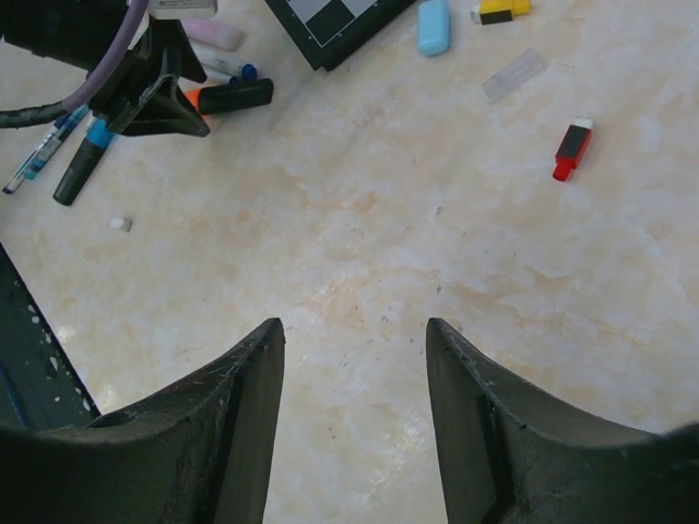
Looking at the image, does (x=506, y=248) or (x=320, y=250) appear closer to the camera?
(x=506, y=248)

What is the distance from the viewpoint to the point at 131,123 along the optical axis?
0.381 metres

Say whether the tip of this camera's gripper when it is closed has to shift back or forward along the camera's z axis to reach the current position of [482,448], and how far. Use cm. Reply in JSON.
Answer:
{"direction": "back", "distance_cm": 6.8}

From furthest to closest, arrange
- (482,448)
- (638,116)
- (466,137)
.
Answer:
(466,137), (638,116), (482,448)

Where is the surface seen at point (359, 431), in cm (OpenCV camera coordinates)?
(0.7, 11.0, 30.4)

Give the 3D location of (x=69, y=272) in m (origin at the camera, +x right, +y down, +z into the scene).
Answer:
(-0.281, 0.011, 0.482)

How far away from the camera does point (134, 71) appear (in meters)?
0.342

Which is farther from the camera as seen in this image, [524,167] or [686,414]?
[524,167]

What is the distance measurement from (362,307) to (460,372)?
0.229 m

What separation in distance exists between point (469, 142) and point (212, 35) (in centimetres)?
29.4

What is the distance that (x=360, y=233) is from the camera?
345mm

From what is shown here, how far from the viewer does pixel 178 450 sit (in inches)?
2.48

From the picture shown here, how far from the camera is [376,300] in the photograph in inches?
12.80

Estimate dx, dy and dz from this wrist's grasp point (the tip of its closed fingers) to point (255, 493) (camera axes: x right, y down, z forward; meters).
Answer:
(-0.024, 0.031, -0.041)

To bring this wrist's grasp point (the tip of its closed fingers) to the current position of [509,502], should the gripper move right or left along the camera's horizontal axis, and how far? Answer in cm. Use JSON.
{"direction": "right", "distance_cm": 2.1}

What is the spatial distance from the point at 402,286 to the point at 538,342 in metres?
0.094

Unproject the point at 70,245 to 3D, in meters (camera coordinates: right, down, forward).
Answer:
(-0.286, -0.017, 0.494)

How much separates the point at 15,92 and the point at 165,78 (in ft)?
1.483

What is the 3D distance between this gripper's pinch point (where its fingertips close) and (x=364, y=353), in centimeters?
17.4

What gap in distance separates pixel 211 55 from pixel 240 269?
0.219 meters

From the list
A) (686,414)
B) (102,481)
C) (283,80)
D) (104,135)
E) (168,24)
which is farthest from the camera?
(104,135)

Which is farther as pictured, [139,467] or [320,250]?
[320,250]

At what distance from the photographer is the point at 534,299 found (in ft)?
0.915

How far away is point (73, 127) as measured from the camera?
552 mm

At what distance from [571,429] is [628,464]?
0.087 ft

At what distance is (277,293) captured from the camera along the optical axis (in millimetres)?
363

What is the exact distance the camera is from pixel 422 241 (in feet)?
1.058
